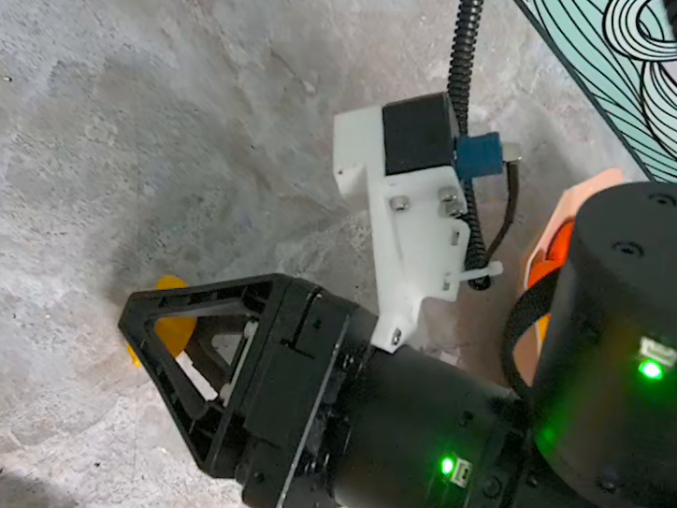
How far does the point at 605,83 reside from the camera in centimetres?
67.2

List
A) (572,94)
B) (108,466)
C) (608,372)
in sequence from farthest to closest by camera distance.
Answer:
1. (572,94)
2. (108,466)
3. (608,372)

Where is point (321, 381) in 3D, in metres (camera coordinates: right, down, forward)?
(-0.006, 0.036, 0.186)

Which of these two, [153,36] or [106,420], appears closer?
[106,420]

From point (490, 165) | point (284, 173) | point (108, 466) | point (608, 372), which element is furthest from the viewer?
point (284, 173)

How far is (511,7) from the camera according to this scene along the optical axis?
0.55 metres

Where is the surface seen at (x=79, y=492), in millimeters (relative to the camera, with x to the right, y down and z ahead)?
(-104, 90, 250)

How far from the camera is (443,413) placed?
0.646 feet

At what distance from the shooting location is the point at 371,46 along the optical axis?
0.41 m

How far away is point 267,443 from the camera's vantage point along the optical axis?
0.19 m

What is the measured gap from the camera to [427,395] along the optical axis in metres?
0.20

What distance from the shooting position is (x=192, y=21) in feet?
1.03

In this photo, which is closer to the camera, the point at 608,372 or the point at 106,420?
the point at 608,372

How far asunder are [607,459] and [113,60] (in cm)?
24.7

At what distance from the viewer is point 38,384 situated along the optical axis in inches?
9.58

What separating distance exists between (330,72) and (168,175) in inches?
5.18

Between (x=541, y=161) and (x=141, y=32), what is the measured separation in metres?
0.37

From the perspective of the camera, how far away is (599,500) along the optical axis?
151 mm

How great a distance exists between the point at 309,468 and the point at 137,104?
0.18 meters

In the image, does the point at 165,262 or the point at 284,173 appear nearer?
the point at 165,262

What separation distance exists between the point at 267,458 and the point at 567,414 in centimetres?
8.5

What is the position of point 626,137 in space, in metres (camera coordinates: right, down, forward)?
(0.328, -0.124, 0.731)

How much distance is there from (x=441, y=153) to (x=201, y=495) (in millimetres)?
179
